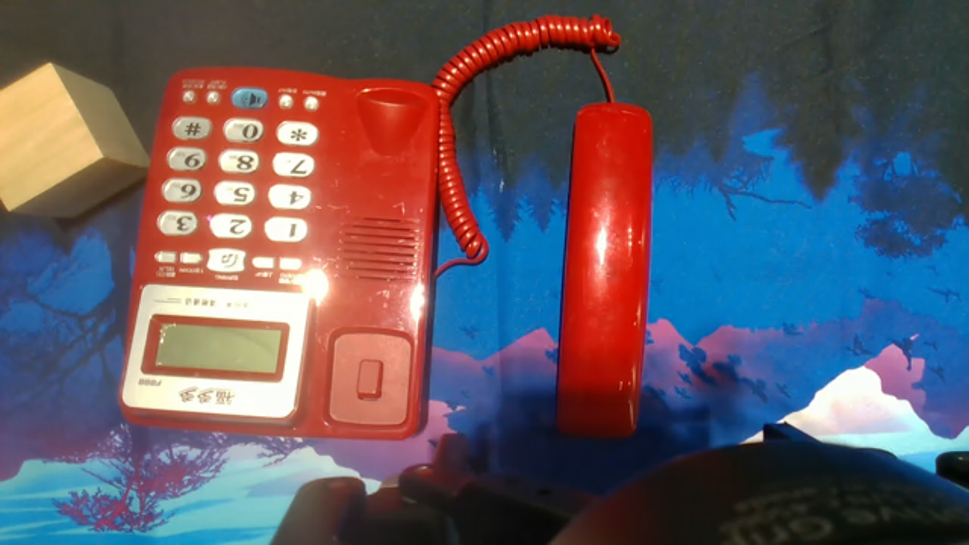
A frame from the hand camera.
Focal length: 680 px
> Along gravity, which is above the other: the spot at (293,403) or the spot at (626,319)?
The spot at (293,403).
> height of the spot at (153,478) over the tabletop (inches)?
Around 0 inches.
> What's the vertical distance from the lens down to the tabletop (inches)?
Around 17 inches.
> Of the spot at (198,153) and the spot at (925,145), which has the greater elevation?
The spot at (198,153).
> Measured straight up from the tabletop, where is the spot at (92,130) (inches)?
Around 2 inches.
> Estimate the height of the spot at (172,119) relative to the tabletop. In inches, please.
Around 1 inch.
